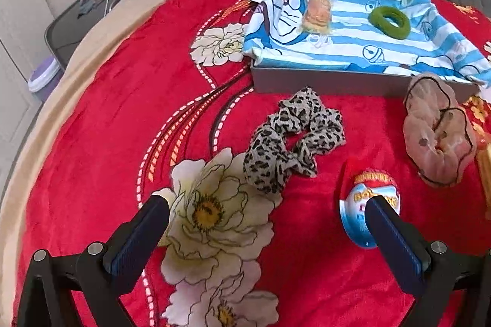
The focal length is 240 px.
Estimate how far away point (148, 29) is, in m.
0.342
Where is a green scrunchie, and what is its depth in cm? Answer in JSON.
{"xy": [400, 31], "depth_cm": 31.2}
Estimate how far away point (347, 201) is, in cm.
17.5
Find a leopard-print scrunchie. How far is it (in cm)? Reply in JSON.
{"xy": [269, 164], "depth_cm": 19.0}
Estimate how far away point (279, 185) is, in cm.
19.0
